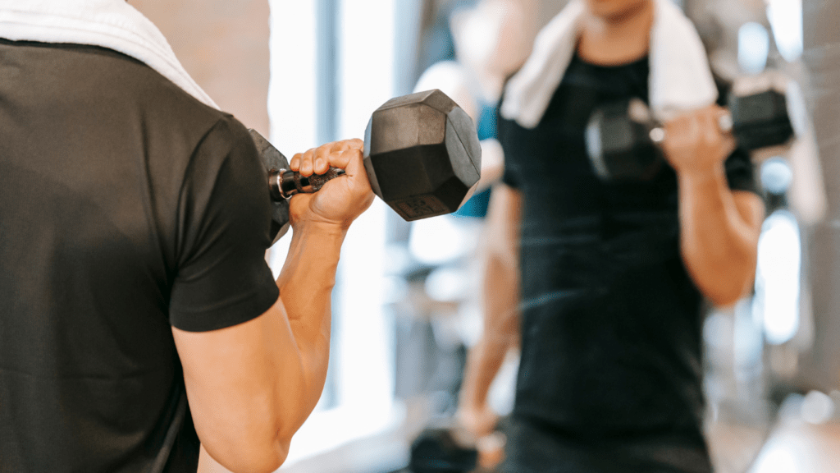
1. Not the pixel distance, the real one: how far is the spot at pixel (x=224, y=150) from the dumbbell at (x=395, y=160), in cm? Leave out the unit.
20.3
2. Estimate how far from the lens the dumbbell at (x=395, y=160) is. Measure in cm. Leave out the unit.
76.7
3. Does the spot at pixel (x=176, y=287) sit beyond the 30 centimetres mark from the camera?
Yes.
4. how far between the spot at pixel (x=176, y=287) and the spot at pixel (x=387, y=176)
Measure in cm. Leave out the unit.
26.4
